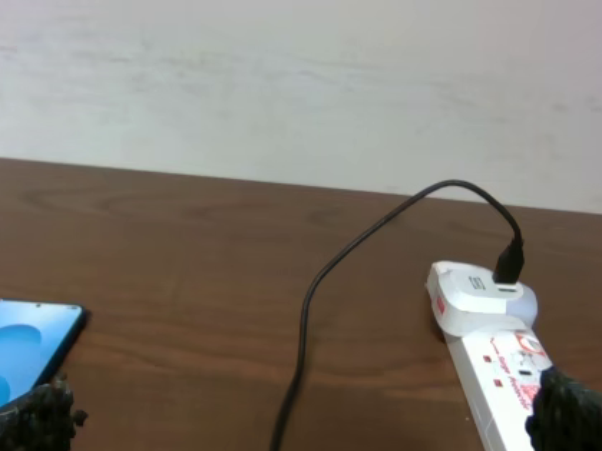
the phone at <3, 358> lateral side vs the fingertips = left
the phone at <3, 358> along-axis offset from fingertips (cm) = 18
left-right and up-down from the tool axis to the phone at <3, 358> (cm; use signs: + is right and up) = (-19, -12)
